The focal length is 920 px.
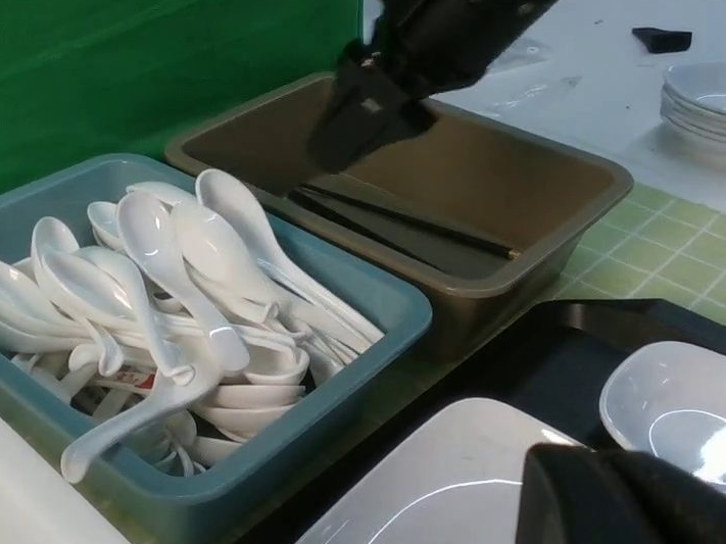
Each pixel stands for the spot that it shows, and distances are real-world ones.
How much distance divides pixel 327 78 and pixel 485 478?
422 millimetres

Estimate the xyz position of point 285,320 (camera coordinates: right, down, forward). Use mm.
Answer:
(-47, 30, 555)

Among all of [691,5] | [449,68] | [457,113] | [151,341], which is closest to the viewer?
[449,68]

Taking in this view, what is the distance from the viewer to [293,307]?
559mm

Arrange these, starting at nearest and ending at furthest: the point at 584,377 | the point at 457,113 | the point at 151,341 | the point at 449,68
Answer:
the point at 449,68, the point at 151,341, the point at 584,377, the point at 457,113

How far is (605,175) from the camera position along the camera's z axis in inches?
27.97

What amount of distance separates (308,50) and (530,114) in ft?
0.886

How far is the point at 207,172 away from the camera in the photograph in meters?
0.571

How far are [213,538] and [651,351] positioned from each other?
1.022 feet

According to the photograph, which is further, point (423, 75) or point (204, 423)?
point (204, 423)

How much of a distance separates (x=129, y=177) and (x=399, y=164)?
0.260m

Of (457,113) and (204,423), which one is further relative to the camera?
(457,113)

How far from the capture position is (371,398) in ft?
2.009

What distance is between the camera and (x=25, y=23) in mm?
609

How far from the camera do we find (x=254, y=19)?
0.773 meters

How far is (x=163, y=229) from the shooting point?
0.566m

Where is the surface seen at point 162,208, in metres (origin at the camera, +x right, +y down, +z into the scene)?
(-0.126, -0.040, 0.574)

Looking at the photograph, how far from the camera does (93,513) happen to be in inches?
13.56

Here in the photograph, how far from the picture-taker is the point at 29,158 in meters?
0.653

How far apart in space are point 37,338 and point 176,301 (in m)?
0.088

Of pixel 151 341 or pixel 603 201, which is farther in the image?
pixel 603 201

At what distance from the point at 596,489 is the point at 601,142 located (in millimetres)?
892

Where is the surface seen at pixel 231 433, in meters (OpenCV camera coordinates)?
(-0.076, 0.094, 0.529)
